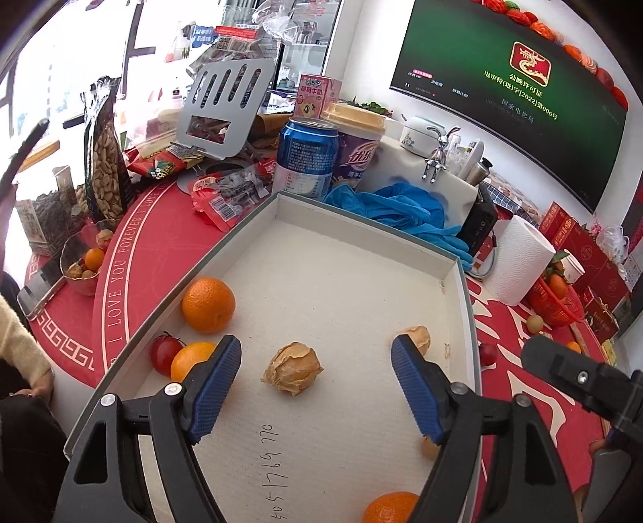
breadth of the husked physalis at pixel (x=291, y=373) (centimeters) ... 2.7
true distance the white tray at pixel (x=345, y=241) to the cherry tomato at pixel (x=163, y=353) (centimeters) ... 20.3
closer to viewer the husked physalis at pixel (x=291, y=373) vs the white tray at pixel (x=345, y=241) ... husked physalis
